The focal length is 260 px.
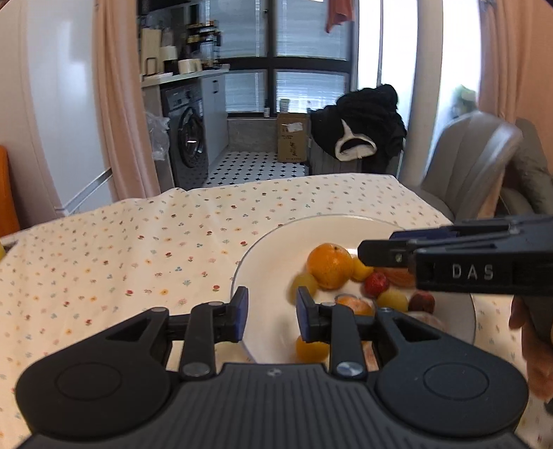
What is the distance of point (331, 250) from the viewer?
22.8 cm

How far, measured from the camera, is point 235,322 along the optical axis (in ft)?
0.328

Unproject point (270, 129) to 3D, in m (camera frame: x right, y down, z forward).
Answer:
(-0.055, -0.953, 2.507)

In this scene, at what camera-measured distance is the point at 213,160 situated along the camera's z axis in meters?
2.263

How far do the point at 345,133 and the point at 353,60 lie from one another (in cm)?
169.2

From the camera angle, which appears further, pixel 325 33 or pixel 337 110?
pixel 325 33

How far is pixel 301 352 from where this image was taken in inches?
6.50

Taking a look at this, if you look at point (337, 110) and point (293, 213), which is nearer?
point (293, 213)

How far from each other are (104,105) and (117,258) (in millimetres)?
885

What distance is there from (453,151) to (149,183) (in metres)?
1.384

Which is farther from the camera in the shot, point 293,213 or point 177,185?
point 177,185

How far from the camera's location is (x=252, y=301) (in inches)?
7.68

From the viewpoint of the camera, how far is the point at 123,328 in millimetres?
74

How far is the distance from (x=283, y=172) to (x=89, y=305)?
6.968 feet

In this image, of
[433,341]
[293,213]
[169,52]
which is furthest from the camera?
[169,52]

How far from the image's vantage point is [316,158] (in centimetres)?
115.9

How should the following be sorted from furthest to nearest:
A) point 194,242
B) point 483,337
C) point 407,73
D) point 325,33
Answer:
point 325,33 → point 407,73 → point 194,242 → point 483,337

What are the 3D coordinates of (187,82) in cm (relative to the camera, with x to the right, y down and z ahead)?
(-60.2, -97.1, 152.4)

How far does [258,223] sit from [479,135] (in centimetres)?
99.1

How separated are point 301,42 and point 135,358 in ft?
9.037

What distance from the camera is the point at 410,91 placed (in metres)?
1.005

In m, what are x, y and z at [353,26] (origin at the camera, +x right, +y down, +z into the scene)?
(0.744, -1.904, 1.909)

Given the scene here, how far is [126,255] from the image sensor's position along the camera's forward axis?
263mm
